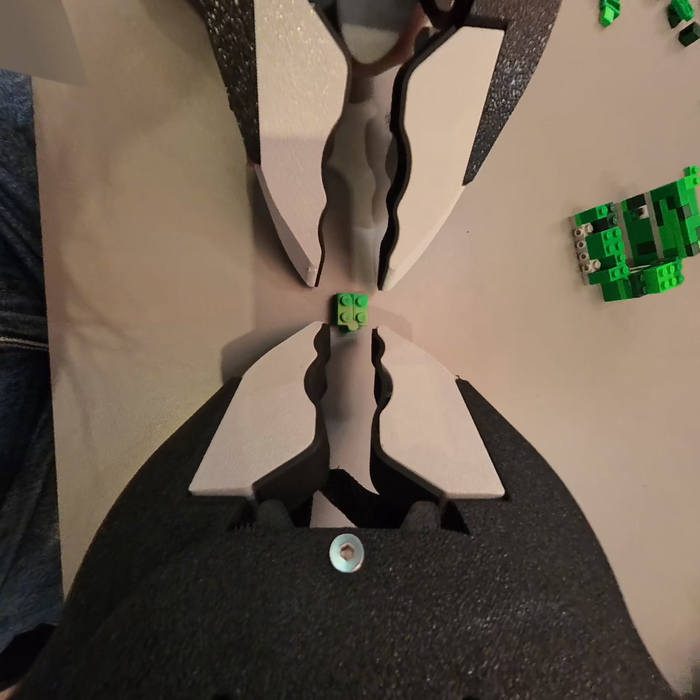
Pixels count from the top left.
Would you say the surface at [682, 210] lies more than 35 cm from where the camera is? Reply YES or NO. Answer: NO.
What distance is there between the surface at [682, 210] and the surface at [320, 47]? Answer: It's about 23 cm.
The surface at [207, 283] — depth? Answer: I'd estimate 13 cm.
